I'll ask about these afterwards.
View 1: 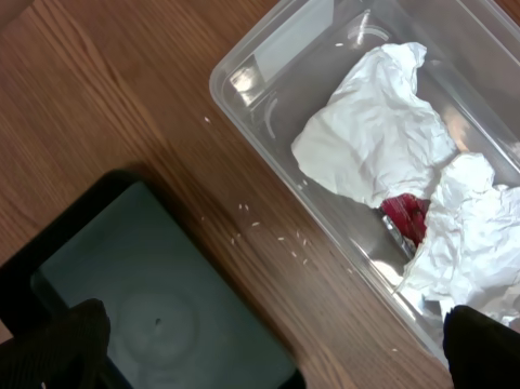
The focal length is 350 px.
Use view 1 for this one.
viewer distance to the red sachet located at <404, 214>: 30 cm
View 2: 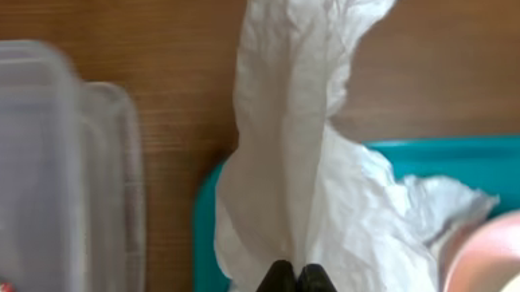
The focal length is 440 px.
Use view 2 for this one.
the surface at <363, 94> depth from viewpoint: 31 cm
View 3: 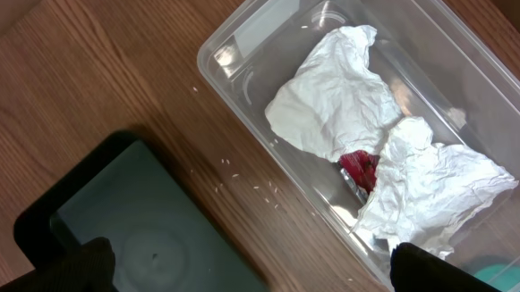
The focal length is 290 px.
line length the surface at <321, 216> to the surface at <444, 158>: 15 cm
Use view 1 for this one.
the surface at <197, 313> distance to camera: 35 cm
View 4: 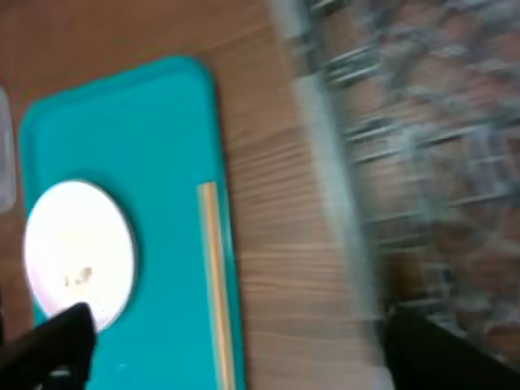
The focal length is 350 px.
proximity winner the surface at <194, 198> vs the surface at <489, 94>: The surface at <489, 94>
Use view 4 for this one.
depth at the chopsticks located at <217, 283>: 36 cm
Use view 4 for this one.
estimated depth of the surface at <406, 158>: 29 cm
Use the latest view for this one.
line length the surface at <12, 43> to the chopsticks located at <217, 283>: 45 cm
